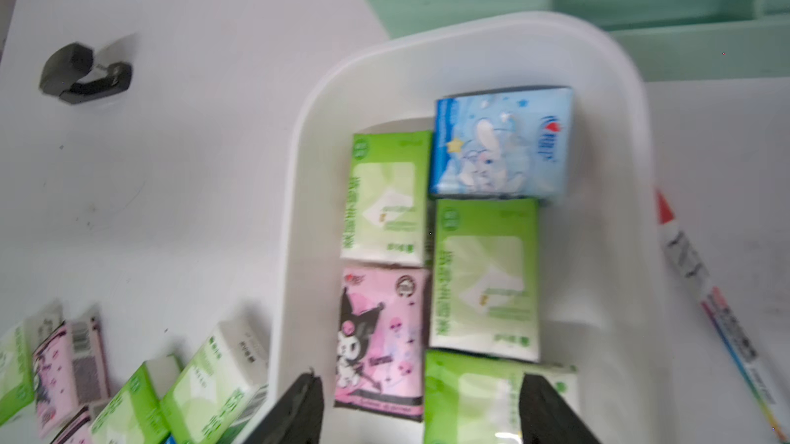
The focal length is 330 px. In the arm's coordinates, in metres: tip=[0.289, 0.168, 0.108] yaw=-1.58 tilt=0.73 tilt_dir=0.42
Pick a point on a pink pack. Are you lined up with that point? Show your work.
Pink pack: pixel (379, 385)
Spot straight below the gripper: (464, 343)
Error right in the image ≈ -0.046 m
Error up in the image ≈ -0.023 m
Image right, in the arm's axes = (cos(yaw), sin(yaw)) = (cos(-1.58), sin(-1.58)) = (-0.009, -1.000)
Image up, in the arm's axes = (-sin(yaw), cos(yaw)) = (1.000, -0.009)
Move = error right * image right + error up * image up = -0.046 * (-0.009, -1.000) + (-0.023) * (1.000, -0.009) = (-0.023, 0.046) m
Target = tip + move = (0.289, 0.168) + (-0.023, 0.046) = (0.266, 0.214) m
Distance to move = sqrt((-0.023)^2 + 0.046^2) = 0.051 m
Lined up (within 0.02 m)? 0.051 >= 0.02, so no
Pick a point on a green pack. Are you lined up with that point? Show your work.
Green pack: pixel (485, 319)
Spot straight below the gripper: (464, 343)
Error right in the image ≈ 0.010 m
Error up in the image ≈ 0.011 m
Image right, in the arm's axes = (cos(yaw), sin(yaw)) = (cos(-1.58), sin(-1.58)) = (-0.009, -1.000)
Image up, in the arm's axes = (-sin(yaw), cos(yaw)) = (1.000, -0.009)
Move = error right * image right + error up * image up = 0.010 * (-0.009, -1.000) + 0.011 * (1.000, -0.009) = (0.011, -0.010) m
Target = tip + move = (0.289, 0.168) + (0.011, -0.010) = (0.300, 0.158) m
Distance to move = sqrt(0.011^2 + (-0.010)^2) = 0.015 m
Lined up (within 0.02 m)? 0.015 < 0.02, so yes
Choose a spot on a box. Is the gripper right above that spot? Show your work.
Box: pixel (129, 428)
Spot straight below the gripper: (464, 343)
Error right in the image ≈ -0.237 m
Error up in the image ≈ -0.070 m
Image right, in the arm's axes = (cos(yaw), sin(yaw)) = (cos(-1.58), sin(-1.58)) = (-0.009, -1.000)
Image up, in the arm's axes = (-sin(yaw), cos(yaw)) = (1.000, -0.009)
Move = error right * image right + error up * image up = -0.237 * (-0.009, -1.000) + (-0.070) * (1.000, -0.009) = (-0.068, 0.238) m
Target = tip + move = (0.289, 0.168) + (-0.068, 0.238) = (0.221, 0.406) m
Distance to move = sqrt((-0.068)^2 + 0.238^2) = 0.248 m
Lined up (within 0.02 m)? 0.248 >= 0.02, so no
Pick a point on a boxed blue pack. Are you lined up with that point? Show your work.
Boxed blue pack: pixel (501, 134)
Spot straight below the gripper: (464, 343)
Error right in the image ≈ 0.022 m
Error up in the image ≈ 0.096 m
Image right, in the arm's axes = (cos(yaw), sin(yaw)) = (cos(-1.58), sin(-1.58)) = (-0.009, -1.000)
Image up, in the arm's axes = (-sin(yaw), cos(yaw)) = (1.000, -0.009)
Move = error right * image right + error up * image up = 0.022 * (-0.009, -1.000) + 0.096 * (1.000, -0.009) = (0.096, -0.023) m
Target = tip + move = (0.289, 0.168) + (0.096, -0.023) = (0.385, 0.145) m
Distance to move = sqrt(0.096^2 + (-0.023)^2) = 0.099 m
Lined up (within 0.02 m)? 0.099 >= 0.02, so no
